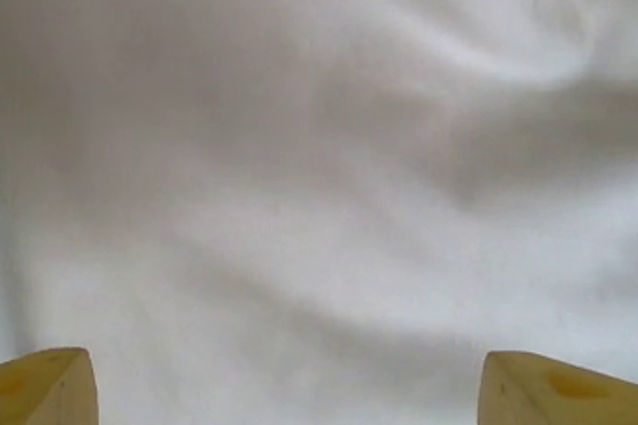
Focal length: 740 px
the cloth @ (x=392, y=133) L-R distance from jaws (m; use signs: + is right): 0.028
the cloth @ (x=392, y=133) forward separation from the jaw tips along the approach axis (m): 0.100
